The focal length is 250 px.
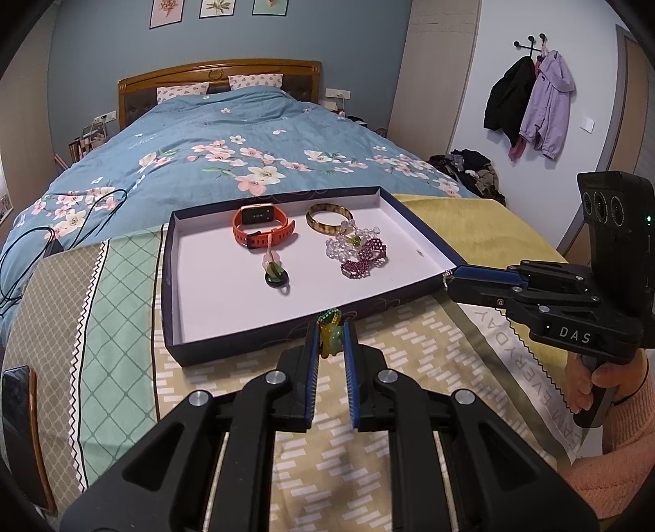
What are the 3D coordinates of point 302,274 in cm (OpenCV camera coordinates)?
(-2.8, 1.0, 25.2)

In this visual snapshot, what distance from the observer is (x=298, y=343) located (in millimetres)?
196

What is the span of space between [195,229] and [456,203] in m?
0.452

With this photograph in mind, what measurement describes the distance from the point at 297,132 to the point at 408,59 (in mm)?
1894

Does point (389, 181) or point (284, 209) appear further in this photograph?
point (389, 181)

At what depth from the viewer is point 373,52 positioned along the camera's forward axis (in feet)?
5.890

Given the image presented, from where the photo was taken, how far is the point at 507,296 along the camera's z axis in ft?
0.424

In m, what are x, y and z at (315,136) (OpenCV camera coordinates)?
(-0.063, -0.572, 1.027)

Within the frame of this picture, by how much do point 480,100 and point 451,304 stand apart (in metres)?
1.975

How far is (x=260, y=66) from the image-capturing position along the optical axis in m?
1.555

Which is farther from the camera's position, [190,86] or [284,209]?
[190,86]

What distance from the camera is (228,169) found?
0.535 metres

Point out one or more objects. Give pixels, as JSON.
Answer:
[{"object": "orange watch", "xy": [262, 225]}, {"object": "tortoiseshell bangle", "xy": [329, 216]}, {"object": "green-stone ring", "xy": [276, 276]}, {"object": "clear bead bracelet", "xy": [348, 243]}, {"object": "phone", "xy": [16, 429]}, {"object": "blue floral duvet", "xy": [229, 151]}]

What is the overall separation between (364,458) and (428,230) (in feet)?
0.873

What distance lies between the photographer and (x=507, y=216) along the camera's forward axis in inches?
18.27

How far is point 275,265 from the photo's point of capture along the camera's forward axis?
23.8cm

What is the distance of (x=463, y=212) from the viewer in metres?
0.428

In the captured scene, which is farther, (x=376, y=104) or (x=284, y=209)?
(x=376, y=104)
